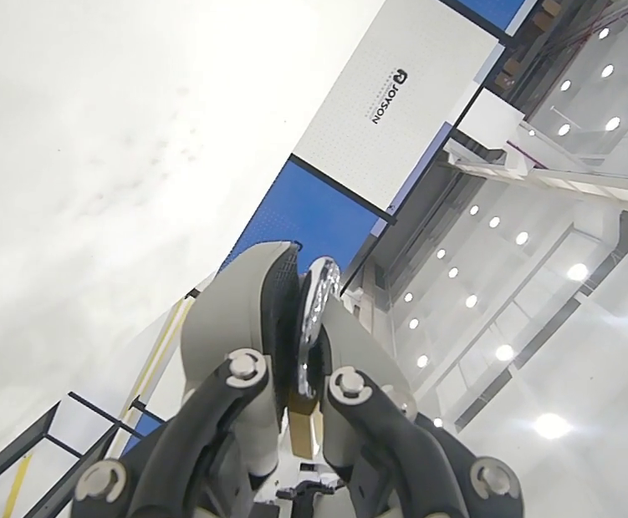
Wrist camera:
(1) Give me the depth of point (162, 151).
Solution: 220 millimeters
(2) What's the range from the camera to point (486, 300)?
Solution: 9403 millimeters
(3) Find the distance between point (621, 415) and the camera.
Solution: 6394 millimeters
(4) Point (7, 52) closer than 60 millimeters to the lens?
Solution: no
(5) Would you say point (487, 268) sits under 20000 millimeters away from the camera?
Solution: yes
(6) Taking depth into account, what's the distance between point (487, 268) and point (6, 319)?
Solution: 10610 millimeters
